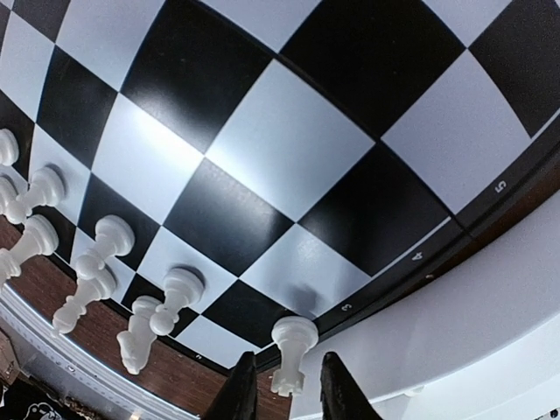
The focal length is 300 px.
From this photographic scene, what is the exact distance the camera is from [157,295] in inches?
4.45

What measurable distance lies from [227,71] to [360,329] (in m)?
0.113

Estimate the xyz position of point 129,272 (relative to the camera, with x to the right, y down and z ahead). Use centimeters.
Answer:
(-6.3, 2.6, 10.8)

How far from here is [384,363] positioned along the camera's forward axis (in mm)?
98

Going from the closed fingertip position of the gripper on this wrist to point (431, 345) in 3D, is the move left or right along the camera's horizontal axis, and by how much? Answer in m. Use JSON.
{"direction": "right", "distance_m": 0.050}

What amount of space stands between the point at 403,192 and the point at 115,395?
0.372 meters

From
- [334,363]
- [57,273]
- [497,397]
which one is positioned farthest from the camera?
[57,273]

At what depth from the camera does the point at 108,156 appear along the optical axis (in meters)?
0.081

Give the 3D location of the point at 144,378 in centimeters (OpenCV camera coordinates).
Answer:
(-12.4, 15.1, 21.3)

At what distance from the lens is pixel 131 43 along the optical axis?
0.063 m

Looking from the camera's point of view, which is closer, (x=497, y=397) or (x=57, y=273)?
(x=497, y=397)

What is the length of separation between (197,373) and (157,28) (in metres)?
0.206

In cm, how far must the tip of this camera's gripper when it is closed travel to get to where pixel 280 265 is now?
3.6

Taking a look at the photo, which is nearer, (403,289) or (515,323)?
(515,323)

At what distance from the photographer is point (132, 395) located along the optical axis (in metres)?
0.248

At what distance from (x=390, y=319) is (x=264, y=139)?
0.291ft

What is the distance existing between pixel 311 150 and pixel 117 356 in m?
0.238

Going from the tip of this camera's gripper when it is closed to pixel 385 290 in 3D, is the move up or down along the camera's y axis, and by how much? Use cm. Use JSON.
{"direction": "up", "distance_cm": 2.7}

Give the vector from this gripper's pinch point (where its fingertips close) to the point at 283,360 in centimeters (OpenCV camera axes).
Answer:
(-0.2, -0.1, 0.3)

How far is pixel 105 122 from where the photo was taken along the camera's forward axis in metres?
0.075

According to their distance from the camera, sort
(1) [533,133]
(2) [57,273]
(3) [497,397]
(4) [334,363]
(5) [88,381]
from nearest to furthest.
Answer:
(1) [533,133], (4) [334,363], (3) [497,397], (2) [57,273], (5) [88,381]

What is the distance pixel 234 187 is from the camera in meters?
0.081

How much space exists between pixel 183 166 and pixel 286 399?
18.6 centimetres

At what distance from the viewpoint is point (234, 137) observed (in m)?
0.074

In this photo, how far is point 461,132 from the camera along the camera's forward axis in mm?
64

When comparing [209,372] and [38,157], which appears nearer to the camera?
[38,157]

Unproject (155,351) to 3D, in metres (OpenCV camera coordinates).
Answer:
(-0.090, 0.100, 0.177)
